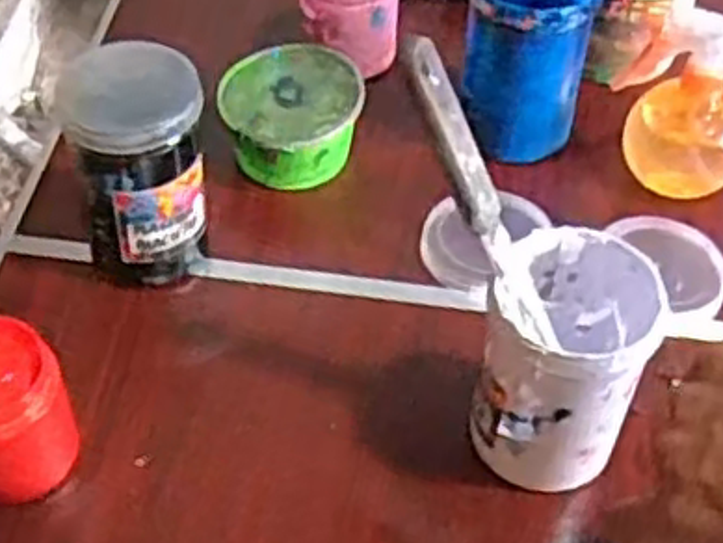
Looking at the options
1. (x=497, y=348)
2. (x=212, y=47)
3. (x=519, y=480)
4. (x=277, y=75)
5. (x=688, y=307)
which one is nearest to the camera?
(x=497, y=348)

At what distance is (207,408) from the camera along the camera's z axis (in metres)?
0.74

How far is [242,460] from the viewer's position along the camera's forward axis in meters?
0.72

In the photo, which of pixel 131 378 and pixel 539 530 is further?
pixel 131 378

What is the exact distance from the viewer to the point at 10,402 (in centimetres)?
65.8

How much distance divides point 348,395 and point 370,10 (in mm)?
339

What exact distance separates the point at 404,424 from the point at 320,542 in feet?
0.32

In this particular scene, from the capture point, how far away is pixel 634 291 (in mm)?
663

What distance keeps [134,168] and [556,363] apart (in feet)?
1.02

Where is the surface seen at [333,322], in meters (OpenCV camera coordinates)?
(-0.020, 0.037, 0.790)

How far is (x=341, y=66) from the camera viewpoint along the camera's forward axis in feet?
2.90

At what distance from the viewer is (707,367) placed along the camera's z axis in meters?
0.45

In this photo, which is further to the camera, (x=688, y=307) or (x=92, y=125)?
(x=688, y=307)

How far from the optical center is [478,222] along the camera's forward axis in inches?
23.93

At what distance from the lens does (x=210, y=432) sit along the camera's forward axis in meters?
0.73

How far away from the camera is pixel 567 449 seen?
669mm

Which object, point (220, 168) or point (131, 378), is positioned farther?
point (220, 168)

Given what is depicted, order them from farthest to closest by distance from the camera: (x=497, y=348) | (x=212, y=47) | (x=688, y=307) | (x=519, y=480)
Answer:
(x=212, y=47) → (x=688, y=307) → (x=519, y=480) → (x=497, y=348)

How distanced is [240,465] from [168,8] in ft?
2.06

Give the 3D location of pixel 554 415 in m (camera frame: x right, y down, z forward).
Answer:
(0.110, 0.082, 0.637)

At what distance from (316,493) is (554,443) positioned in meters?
0.15

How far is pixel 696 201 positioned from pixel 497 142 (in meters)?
0.16

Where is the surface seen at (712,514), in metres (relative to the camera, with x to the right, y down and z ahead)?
(0.130, 0.090, 0.419)
